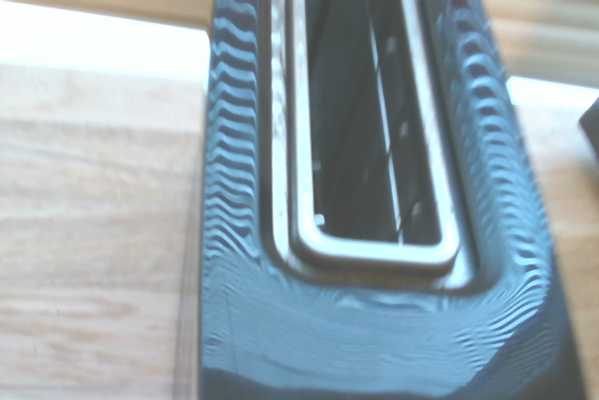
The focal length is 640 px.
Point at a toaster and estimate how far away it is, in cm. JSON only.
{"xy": [378, 316], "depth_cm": 12.9}
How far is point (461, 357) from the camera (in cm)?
12.7
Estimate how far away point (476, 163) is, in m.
0.16
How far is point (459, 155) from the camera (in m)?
0.16
